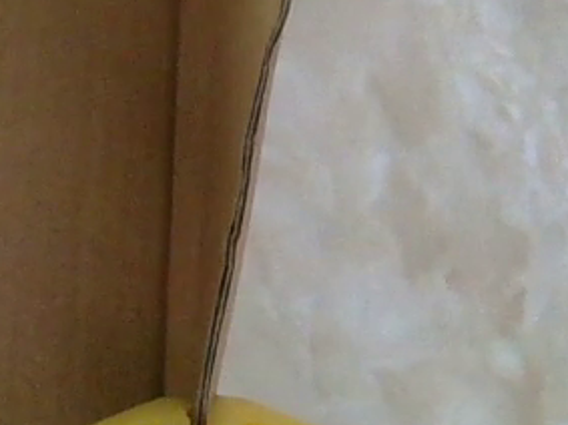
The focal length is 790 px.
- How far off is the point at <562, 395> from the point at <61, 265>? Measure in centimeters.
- 21.3cm
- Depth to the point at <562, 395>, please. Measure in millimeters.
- 296mm
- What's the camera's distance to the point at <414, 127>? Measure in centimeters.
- 26.6cm
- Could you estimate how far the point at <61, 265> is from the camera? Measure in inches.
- 5.5in
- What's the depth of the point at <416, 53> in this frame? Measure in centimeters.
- 27.1cm
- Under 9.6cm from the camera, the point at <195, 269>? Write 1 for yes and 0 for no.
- 0
